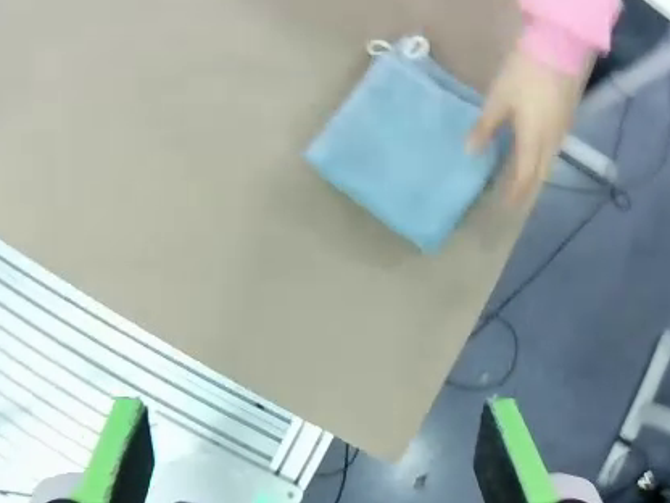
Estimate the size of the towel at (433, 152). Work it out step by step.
True size ≈ 17.9 cm
Edges: (352, 93), (482, 188)
Size in pixels = √((482 - 352)² + (188 - 93)²) = 161 px
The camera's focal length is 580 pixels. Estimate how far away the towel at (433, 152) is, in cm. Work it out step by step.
Depth = focal length × true size / size in pixels = 580 × 17.9 / 161 = 64.5 cm
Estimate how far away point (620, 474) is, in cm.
152.7
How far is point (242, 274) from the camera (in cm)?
65.1
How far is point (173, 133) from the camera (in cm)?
65.6
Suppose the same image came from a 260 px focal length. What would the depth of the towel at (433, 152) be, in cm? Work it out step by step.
Depth = focal length × true size / size in pixels = 260 × 17.9 / 161 = 28.9 cm
